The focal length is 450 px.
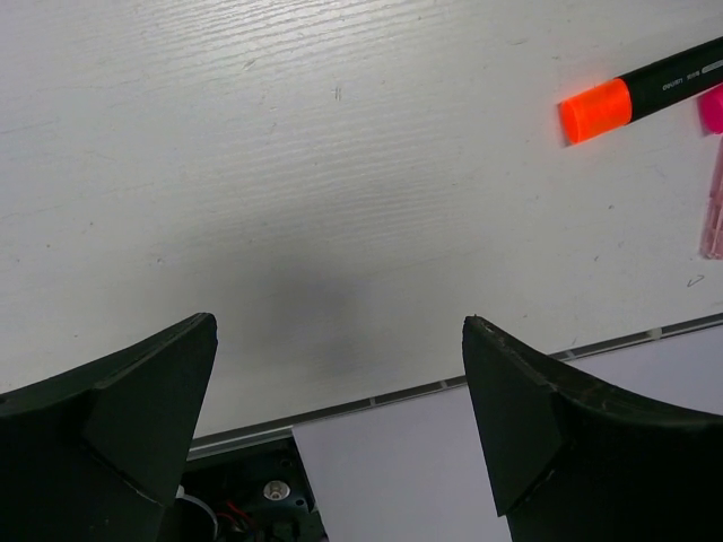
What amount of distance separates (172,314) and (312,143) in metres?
0.138

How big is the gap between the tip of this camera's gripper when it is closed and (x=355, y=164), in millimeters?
136

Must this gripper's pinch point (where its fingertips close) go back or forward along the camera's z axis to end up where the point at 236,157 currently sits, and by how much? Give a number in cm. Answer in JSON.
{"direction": "forward", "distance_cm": 10.1}

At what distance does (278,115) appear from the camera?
0.802ft

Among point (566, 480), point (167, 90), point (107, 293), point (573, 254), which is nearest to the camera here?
point (566, 480)

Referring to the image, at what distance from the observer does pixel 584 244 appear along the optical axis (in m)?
0.291

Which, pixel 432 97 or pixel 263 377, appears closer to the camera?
pixel 432 97

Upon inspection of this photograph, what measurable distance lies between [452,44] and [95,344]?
0.924 ft

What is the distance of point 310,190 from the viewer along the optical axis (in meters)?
0.261

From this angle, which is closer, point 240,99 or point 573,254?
point 240,99

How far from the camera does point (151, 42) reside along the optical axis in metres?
0.226

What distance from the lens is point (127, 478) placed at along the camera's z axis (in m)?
0.094

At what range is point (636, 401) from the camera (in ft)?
0.252

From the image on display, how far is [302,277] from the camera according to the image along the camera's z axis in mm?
280

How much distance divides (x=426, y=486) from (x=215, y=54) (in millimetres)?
337

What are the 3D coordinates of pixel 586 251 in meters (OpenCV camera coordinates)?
(0.156, -0.016, 0.293)

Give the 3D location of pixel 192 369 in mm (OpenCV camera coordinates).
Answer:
(-47, 28, 131)

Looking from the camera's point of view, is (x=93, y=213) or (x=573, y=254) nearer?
(x=93, y=213)

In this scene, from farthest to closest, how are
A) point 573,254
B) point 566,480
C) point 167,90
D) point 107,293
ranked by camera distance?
1. point 573,254
2. point 107,293
3. point 167,90
4. point 566,480

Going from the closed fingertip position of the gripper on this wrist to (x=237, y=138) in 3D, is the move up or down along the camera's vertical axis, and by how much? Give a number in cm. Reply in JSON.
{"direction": "up", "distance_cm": 9.3}

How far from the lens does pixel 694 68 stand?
0.802ft

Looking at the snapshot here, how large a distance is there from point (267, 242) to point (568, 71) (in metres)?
0.201

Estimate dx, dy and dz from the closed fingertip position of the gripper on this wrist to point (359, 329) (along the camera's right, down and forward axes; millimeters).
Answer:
(10, 19, 148)

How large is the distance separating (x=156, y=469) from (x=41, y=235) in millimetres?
211

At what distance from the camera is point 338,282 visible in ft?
0.932

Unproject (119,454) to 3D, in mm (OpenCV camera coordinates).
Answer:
(-49, 37, 91)

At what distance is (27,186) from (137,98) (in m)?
0.081
